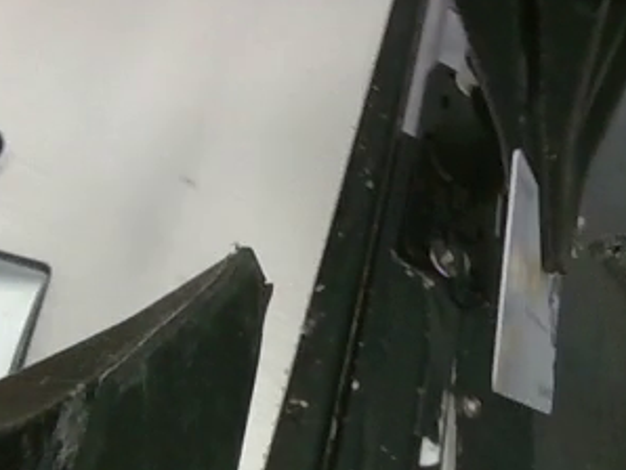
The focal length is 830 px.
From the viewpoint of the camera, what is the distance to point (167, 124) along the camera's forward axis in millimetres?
492

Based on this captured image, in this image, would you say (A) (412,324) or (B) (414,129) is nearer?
(A) (412,324)

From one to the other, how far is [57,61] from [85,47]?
22 millimetres

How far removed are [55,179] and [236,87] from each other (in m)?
0.138

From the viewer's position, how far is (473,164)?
1.842ft

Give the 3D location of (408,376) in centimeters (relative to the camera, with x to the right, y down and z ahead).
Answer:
(5.6, 8.1, 47.9)

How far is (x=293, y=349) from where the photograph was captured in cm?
45.4

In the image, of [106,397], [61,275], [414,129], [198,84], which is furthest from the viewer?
[414,129]

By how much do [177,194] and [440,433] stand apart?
7.76 inches

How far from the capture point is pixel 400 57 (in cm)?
63.4

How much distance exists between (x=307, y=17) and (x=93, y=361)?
0.541m

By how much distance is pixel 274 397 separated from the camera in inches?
17.08

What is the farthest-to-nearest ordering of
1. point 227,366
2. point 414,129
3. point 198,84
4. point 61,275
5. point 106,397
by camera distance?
1. point 414,129
2. point 198,84
3. point 61,275
4. point 227,366
5. point 106,397

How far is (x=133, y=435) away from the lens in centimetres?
9.6

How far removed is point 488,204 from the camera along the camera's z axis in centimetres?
57.8

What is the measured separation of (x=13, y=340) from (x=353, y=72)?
313 millimetres

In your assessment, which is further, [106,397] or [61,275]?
[61,275]

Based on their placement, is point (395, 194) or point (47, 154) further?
point (395, 194)

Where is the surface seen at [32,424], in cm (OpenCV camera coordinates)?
(-2.3, 1.6, 7.5)

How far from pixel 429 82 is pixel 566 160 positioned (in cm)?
43.9

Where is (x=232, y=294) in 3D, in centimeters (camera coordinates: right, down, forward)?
(-1.2, 0.9, 13.3)

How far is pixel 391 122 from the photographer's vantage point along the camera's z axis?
1.930ft

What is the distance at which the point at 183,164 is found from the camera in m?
0.483
